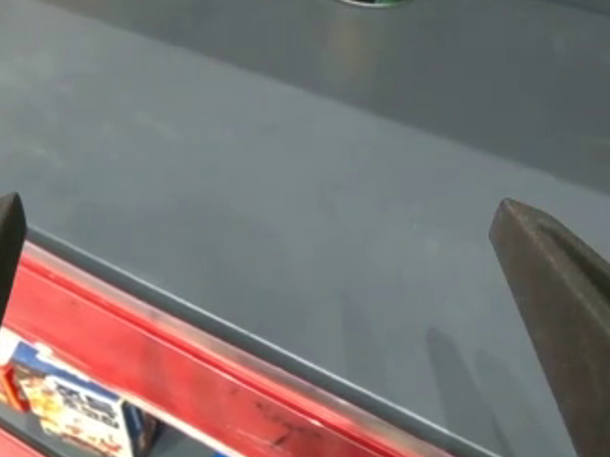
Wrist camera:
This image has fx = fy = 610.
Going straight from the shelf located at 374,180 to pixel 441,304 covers 0.069 m.
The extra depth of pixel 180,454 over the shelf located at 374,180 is 0.231 m.
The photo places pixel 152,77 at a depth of 0.317 m.
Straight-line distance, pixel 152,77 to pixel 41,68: 0.060 m.
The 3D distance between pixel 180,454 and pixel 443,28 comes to 0.401 m.
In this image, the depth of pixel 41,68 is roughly 0.311 m.
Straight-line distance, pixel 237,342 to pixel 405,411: 0.067 m.
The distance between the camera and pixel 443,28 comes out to 0.372 m.
